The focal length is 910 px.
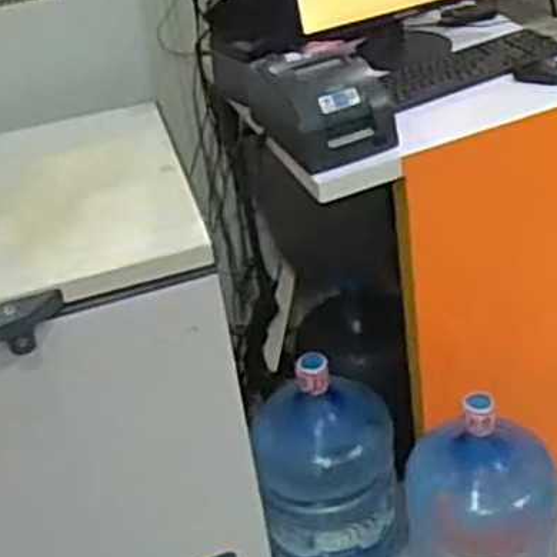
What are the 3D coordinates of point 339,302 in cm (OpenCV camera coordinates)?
(12.8, 4.8, 193.3)

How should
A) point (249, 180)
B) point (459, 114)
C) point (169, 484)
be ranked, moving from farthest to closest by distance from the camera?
point (249, 180), point (169, 484), point (459, 114)

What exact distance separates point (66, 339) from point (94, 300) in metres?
0.072

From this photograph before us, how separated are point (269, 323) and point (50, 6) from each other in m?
0.841

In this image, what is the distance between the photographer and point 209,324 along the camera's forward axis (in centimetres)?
146.1

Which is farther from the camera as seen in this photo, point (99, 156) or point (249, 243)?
point (249, 243)

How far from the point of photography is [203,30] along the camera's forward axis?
1855mm

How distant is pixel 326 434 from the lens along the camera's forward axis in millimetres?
1735

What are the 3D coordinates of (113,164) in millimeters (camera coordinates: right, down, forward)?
(-269, -188, 1530)

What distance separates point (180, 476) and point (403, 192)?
2.014 feet

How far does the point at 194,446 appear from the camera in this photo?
158.5 centimetres

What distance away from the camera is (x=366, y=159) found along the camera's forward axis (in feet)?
4.640

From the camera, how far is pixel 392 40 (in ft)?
5.706

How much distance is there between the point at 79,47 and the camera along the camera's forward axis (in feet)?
6.099

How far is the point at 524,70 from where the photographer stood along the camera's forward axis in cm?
158.0

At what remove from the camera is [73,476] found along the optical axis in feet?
5.236

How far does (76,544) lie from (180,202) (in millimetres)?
625

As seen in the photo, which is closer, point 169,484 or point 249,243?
point 169,484

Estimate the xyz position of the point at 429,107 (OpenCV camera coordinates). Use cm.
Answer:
(24.8, -28.1, 147.9)

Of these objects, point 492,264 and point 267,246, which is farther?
point 267,246

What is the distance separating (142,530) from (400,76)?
35.64 inches

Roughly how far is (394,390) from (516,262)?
0.500 m

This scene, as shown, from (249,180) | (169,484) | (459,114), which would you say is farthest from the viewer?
(249,180)
